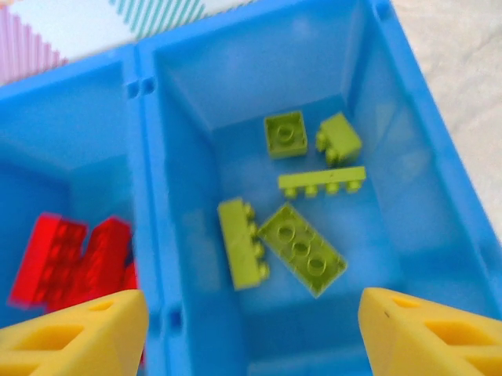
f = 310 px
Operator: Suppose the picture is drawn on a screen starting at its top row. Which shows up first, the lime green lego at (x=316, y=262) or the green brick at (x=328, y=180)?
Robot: the green brick
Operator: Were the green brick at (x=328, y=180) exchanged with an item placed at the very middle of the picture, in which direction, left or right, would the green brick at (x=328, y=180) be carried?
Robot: left
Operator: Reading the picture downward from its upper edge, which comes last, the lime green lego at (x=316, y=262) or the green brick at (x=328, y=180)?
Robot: the lime green lego
